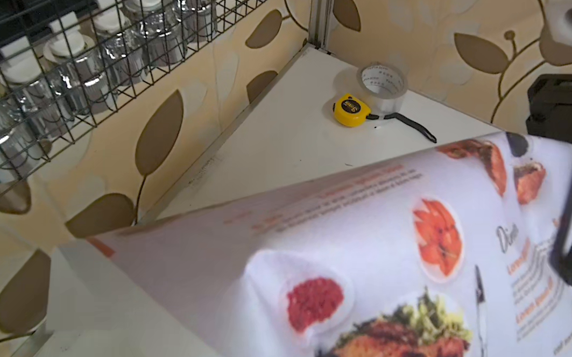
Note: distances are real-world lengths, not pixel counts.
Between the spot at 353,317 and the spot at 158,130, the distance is 45.3cm.
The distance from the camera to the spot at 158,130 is 50.3cm.
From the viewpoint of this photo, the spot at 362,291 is 10.5cm away.
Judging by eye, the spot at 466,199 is 13.1cm from the camera.
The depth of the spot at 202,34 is 23.1cm.
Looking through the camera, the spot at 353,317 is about 10.3cm away.
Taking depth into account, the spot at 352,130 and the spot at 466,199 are 51.5cm apart.
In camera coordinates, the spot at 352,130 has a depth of 63.6cm.
